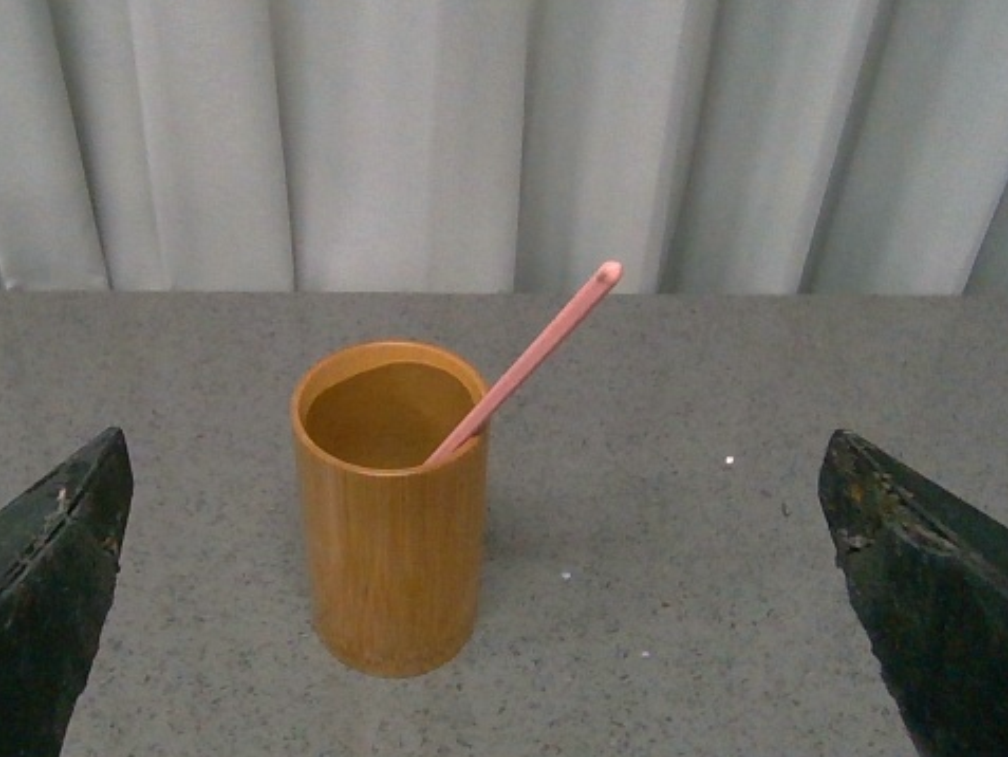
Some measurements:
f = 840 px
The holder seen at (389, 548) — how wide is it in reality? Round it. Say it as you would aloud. Seven centimetres.
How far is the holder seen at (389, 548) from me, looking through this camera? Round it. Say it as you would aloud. Thirty-three centimetres.
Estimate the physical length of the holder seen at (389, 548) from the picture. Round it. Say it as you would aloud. Fifteen centimetres.
